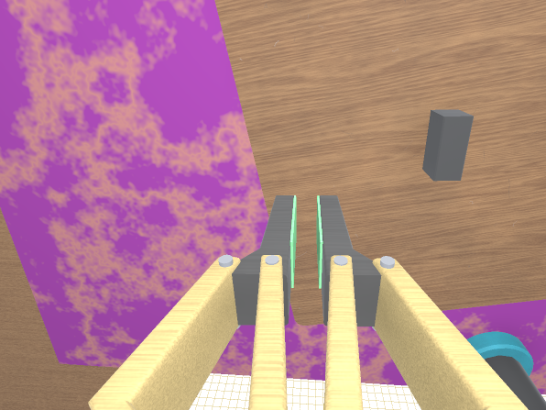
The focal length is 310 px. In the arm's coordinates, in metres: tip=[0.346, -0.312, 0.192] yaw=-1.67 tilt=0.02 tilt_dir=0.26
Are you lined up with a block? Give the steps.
Block: at (447, 144)
Going straight down, the gripper lands at: (308, 137)
Gap right in the picture ≈ 0.115 m
Gap up in the picture ≈ 0.003 m
Picture right, in the arm's axes = (cos(yaw), sin(yaw)) = (cos(-1.67), sin(-1.67)) = (-0.099, -0.995)
Picture up, in the arm's axes = (-sin(yaw), cos(yaw)) = (0.995, -0.099)
Move = gap right × picture right + gap up × picture up = 0.115 × (-0.099, -0.995) + 0.003 × (0.995, -0.099) = (-0.008, -0.115) m
Goal = tip + move = (0.346, -0.312) + (-0.008, -0.115) = (0.338, -0.427) m
Length of the move = √((-0.008)² + (-0.115)²) = 0.115 m
Lined up (within 0.02 m)? 0.115 ≥ 0.02, so no
